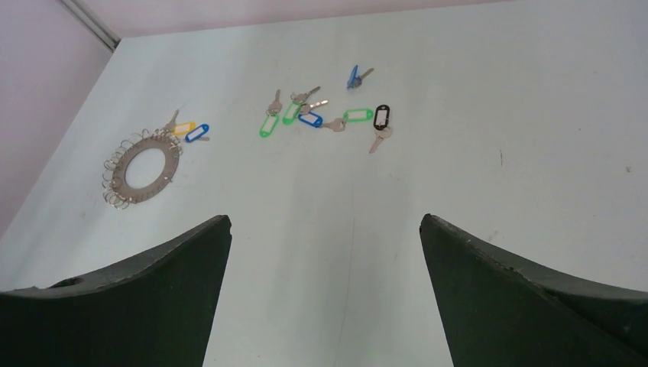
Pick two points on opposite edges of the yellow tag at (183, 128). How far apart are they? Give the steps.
Physical span: about 4.9 cm
Endpoints: (172, 132), (196, 125)
Span in pixels = sqrt((196 - 172)^2 + (132 - 125)^2) = 25 px
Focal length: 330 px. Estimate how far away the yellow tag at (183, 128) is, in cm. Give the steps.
Distance = focal length * physical span / span in pixels = 330 * 4.9 / 25 = 64.7 cm
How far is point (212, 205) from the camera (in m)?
0.526
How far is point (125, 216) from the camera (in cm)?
56.2
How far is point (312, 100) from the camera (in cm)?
56.9
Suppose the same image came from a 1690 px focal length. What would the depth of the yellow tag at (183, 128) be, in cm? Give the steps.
Distance = focal length * physical span / span in pixels = 1690 * 4.9 / 25 = 331.2 cm
